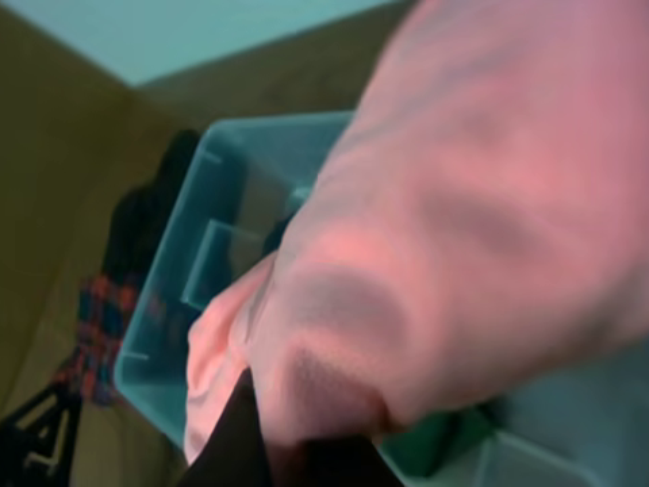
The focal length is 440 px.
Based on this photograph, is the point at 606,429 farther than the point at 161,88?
No

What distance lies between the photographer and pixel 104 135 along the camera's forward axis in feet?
3.085

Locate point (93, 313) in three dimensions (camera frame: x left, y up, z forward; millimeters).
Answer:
(348, -105, 637)

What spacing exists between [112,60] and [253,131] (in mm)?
661

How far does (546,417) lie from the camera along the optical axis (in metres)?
0.307

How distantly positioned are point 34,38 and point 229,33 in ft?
1.482

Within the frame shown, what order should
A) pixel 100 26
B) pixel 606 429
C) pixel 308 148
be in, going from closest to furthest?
pixel 606 429 < pixel 308 148 < pixel 100 26

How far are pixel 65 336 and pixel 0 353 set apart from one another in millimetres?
191

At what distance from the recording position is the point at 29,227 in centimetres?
85.8

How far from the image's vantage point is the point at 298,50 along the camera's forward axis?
2.031 feet

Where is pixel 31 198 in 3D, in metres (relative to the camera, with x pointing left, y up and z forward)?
(0.601, 0.093, 0.853)

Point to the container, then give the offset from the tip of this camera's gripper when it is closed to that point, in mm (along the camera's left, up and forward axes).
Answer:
(188, 257), offset (129, 20, 337)

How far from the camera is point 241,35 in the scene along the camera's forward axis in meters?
0.686

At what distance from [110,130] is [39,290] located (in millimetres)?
379

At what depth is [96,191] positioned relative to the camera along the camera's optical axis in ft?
2.996

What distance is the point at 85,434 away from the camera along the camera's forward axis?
0.647 meters

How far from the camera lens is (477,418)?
317mm

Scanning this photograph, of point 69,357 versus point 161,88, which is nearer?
point 69,357
